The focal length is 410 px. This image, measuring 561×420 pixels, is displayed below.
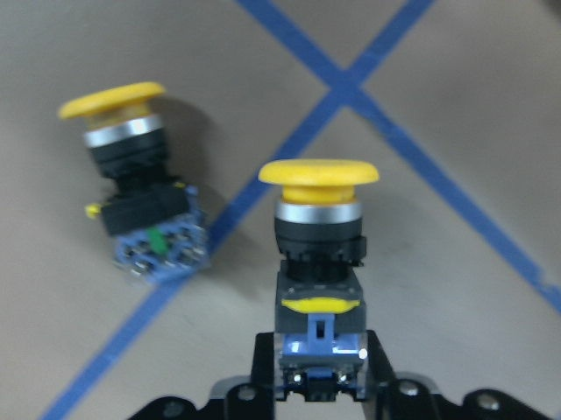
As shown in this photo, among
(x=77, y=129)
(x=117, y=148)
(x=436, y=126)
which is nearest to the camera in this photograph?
(x=117, y=148)

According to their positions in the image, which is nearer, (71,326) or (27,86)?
(27,86)

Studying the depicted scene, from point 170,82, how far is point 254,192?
6.5 centimetres

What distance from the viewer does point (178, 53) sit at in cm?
18.8

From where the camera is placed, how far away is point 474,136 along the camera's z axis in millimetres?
214

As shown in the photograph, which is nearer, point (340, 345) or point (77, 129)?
point (340, 345)

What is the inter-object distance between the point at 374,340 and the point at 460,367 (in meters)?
0.13

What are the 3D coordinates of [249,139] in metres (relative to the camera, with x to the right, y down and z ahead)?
(-0.017, -0.036, 0.201)

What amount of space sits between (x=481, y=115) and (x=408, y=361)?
0.479 ft

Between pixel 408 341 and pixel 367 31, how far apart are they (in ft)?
0.56

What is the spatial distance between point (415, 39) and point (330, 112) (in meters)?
0.05

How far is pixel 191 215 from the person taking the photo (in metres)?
0.18

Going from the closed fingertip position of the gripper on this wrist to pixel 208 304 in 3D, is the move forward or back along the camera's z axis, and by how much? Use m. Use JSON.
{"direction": "forward", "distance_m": 0.057}

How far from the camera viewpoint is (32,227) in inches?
7.75

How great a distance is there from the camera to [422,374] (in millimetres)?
245

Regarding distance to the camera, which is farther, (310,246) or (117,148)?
(117,148)

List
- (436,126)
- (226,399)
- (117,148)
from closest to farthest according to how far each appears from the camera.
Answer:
1. (226,399)
2. (117,148)
3. (436,126)

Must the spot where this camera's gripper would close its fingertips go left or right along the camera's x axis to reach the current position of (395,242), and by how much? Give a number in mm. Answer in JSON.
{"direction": "right", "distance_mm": 50}

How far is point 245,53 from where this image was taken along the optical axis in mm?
192

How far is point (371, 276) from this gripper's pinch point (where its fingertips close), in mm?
78

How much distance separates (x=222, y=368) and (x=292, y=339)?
0.368 feet

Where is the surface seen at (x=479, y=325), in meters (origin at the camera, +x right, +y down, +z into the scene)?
(0.118, 0.068, 0.242)

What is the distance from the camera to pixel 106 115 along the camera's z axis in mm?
168

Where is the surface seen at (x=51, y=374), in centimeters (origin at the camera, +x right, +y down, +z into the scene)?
(-12.2, 8.6, 21.4)

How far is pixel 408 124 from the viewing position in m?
0.21

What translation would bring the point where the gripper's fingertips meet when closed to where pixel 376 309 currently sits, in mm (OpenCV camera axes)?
(41, -2, 71)

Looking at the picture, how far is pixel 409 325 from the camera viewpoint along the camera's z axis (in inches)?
9.30
